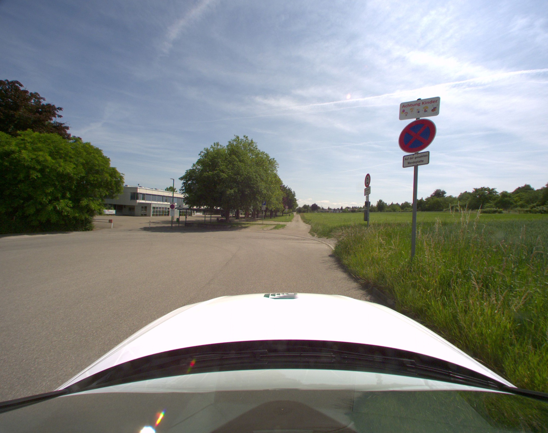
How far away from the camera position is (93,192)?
21.3m

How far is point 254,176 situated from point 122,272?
64.8 feet

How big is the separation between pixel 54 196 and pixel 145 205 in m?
41.4

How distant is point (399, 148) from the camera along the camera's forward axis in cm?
395

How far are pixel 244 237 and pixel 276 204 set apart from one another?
35.0m

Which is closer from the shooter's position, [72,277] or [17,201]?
[72,277]

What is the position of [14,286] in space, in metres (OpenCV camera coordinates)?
(-6.04, 1.61, 4.70)

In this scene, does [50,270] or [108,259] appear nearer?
[50,270]

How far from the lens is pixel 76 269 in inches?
247

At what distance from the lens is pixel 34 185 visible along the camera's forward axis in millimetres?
16413

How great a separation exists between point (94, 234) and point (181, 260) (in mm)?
18363

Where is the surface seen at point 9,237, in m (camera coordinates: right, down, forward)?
(-21.24, 1.71, 16.24)

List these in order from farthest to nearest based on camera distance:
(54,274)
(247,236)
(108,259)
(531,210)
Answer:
(531,210) > (247,236) > (108,259) > (54,274)

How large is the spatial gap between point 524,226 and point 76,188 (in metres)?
31.1

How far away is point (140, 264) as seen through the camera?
272 inches

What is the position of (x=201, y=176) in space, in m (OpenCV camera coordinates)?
(-8.77, -4.38, 23.57)

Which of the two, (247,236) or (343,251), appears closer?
(343,251)

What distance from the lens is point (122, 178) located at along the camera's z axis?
23.5 m

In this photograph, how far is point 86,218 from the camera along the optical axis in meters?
21.1

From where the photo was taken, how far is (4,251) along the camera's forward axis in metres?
10.2

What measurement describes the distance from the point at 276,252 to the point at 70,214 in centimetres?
2200

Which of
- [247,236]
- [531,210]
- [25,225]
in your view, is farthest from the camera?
[531,210]

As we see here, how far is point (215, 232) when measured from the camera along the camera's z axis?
2143 centimetres
